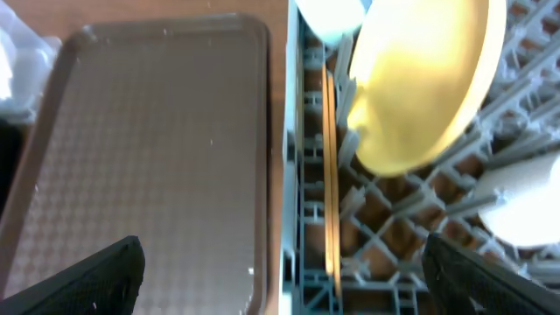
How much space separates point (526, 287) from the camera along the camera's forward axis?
6.0cm

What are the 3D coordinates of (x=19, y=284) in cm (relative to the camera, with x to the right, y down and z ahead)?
(-27.8, 13.9, 30.4)

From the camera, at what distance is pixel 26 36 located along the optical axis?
14.96 inches

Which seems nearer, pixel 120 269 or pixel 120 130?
pixel 120 269

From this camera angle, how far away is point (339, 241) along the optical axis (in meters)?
0.284

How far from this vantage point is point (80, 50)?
41.4 cm

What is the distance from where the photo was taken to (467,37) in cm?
18.6

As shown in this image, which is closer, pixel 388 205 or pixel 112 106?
pixel 388 205

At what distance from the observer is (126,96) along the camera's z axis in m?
0.379

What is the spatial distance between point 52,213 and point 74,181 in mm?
42

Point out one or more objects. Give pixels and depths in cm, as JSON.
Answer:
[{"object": "chopsticks", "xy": [331, 175], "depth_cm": 30.5}, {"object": "yellow plate", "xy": [420, 87], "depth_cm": 24.1}]

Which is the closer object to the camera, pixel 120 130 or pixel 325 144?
pixel 325 144

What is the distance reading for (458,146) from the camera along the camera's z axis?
0.262 meters

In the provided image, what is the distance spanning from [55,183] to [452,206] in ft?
1.474

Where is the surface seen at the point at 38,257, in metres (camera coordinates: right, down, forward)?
(-0.265, 0.113, 0.313)

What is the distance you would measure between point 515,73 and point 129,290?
0.431 meters

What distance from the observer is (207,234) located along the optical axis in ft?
1.007

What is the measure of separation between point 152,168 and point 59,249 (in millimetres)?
132
